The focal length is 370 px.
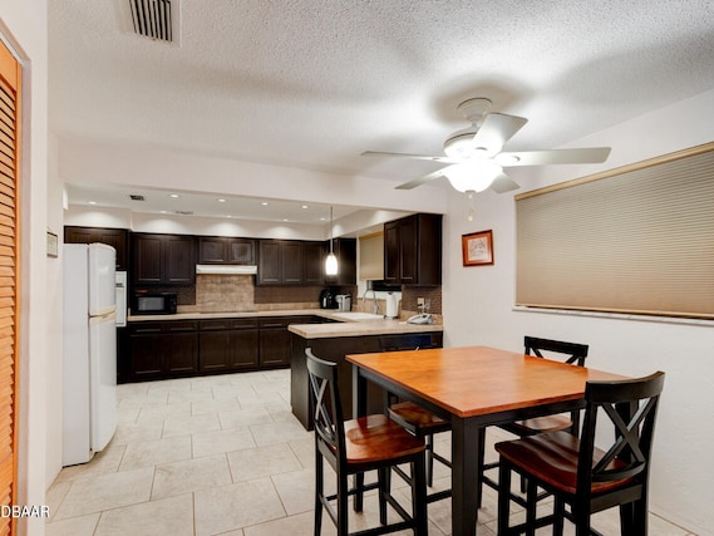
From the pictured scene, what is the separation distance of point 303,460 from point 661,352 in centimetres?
256

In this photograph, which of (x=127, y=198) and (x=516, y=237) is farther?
(x=127, y=198)

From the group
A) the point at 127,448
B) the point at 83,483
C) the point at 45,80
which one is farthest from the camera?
the point at 127,448

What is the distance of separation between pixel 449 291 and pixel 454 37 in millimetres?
2850

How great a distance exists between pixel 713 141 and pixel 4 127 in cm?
316

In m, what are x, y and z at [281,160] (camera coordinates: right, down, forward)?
(-0.66, -0.95, 3.25)

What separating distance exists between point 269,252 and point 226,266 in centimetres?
72

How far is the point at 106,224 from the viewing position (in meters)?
5.02

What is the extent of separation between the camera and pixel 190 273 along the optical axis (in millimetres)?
5699

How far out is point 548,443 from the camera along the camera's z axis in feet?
5.93

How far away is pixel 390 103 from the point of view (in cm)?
223

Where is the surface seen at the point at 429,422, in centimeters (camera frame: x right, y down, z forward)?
(41, 87, 211)

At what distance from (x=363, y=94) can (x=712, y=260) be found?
215cm

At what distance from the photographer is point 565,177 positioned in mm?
2877

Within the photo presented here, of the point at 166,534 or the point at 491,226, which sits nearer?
the point at 166,534

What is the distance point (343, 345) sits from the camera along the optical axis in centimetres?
361

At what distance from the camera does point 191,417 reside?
3.79m

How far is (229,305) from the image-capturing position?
620cm

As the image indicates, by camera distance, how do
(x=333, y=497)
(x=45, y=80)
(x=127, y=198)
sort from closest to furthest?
(x=45, y=80) → (x=333, y=497) → (x=127, y=198)

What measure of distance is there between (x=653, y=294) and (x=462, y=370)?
1.34 meters

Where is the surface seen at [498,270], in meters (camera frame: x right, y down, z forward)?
(1.31, 0.02, 3.47)

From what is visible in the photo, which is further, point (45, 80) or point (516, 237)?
point (516, 237)

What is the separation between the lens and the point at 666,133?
2289mm
